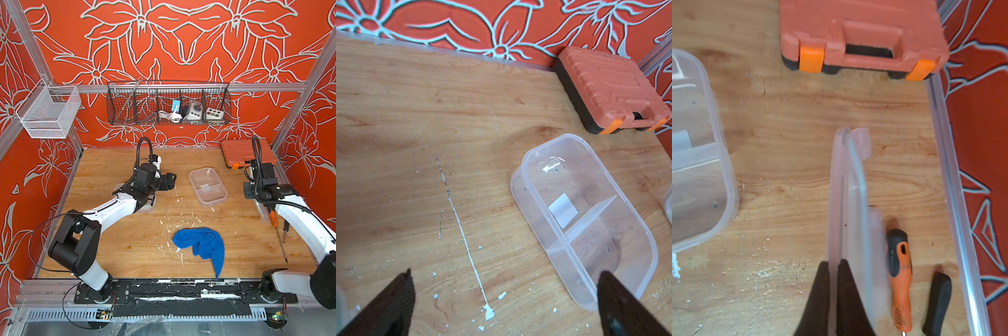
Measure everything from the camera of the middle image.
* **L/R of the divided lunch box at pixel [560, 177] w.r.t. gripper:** Right
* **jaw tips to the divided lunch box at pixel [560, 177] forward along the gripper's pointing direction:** 25 cm
